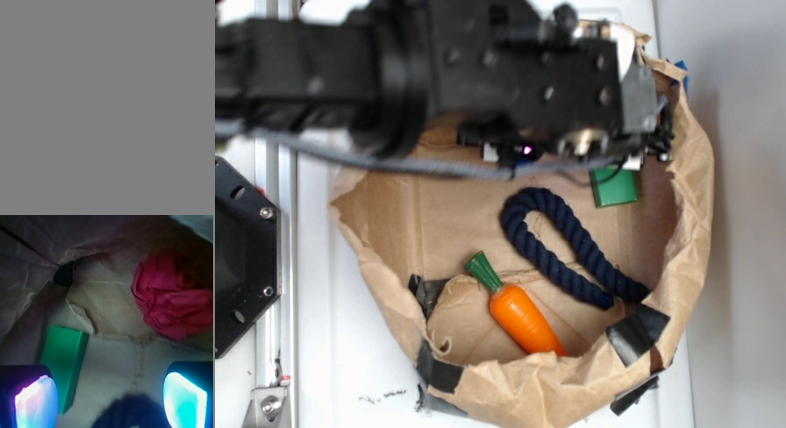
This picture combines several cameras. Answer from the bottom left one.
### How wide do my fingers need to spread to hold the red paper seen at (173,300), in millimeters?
58 millimeters

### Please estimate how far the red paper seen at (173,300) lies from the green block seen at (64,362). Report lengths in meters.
0.087 meters

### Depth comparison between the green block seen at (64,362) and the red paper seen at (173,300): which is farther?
the green block

